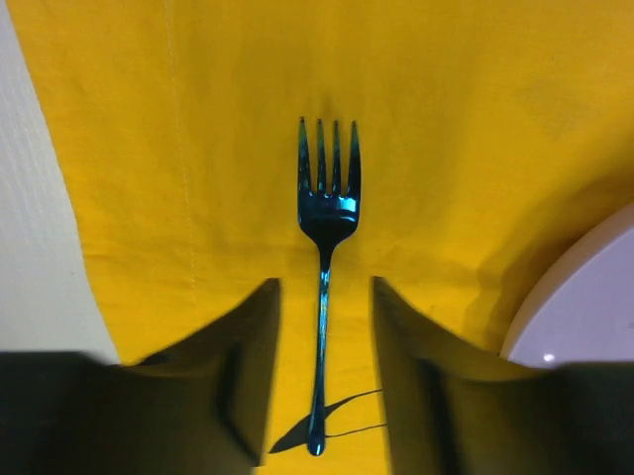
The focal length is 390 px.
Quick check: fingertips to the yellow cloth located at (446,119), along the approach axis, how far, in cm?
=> 3.6 centimeters.
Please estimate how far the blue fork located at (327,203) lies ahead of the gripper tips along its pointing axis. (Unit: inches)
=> I'd say 0.9 inches.
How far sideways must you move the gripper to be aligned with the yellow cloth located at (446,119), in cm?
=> About 4.1 centimeters right.
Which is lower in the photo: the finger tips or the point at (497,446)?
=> In the photo, the point at (497,446) appears lower than the finger tips.
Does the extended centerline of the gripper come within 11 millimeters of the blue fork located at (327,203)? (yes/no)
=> no
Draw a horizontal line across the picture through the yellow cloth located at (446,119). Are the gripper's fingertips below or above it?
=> The gripper's fingertips appear below the yellow cloth located at (446,119) in the picture.
